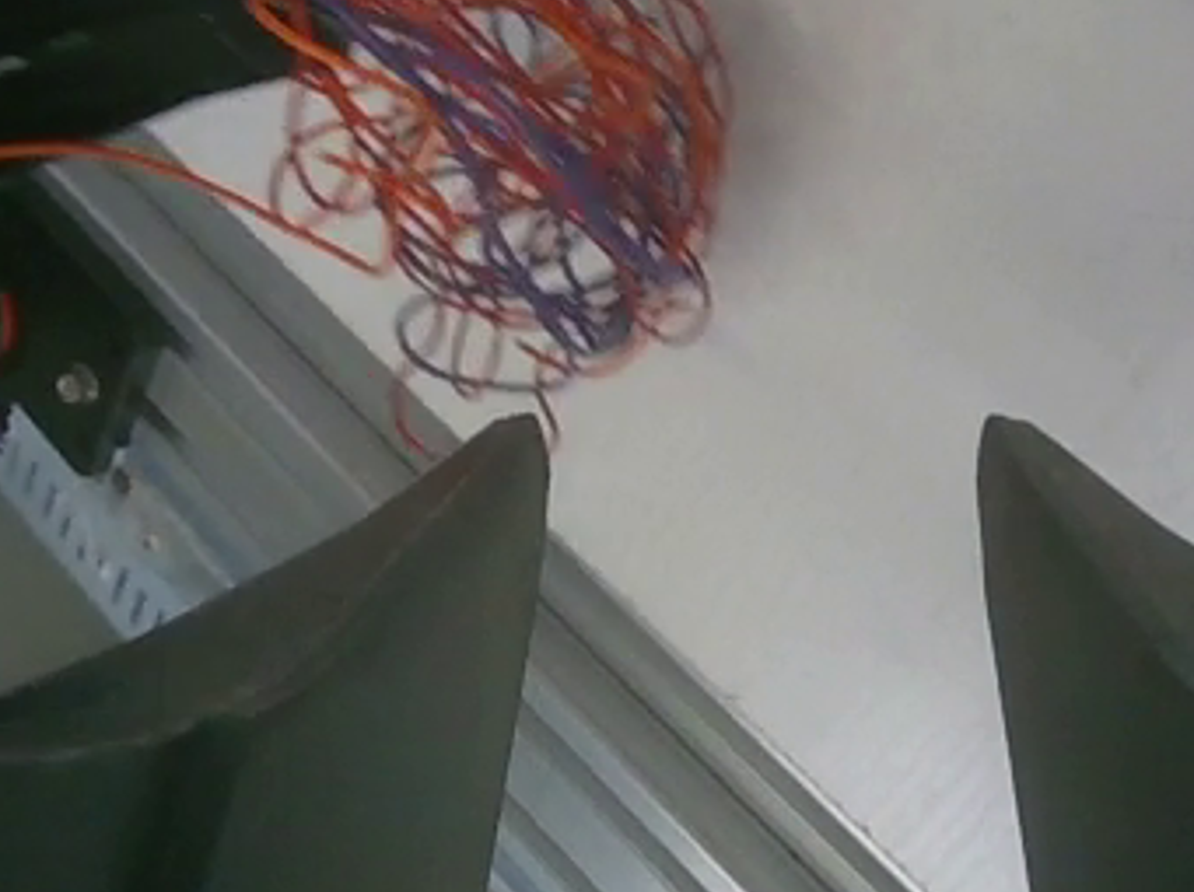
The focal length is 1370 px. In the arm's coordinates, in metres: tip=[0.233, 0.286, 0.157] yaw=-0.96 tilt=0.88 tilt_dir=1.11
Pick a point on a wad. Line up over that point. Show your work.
Wad: at (498, 103)
Going straight down, the gripper lands at: (1125, 311)
Error right in the image ≈ -0.082 m
Error up in the image ≈ 0.042 m
Image right, in the arm's axes = (cos(yaw), sin(yaw)) = (cos(-0.96), sin(-0.96)) = (0.574, -0.819)
Image up, in the arm's axes = (-sin(yaw), cos(yaw)) = (0.819, 0.574)
Move = error right × image right + error up × image up = -0.082 × (0.574, -0.819) + 0.042 × (0.819, 0.574) = (-0.013, 0.091) m
Target = tip + move = (0.233, 0.286) + (-0.013, 0.091) = (0.220, 0.377) m
Distance to move = √((-0.013)² + 0.091²) = 0.092 m
Already lined up (within 0.02 m)? 0.092 ≥ 0.02, so no
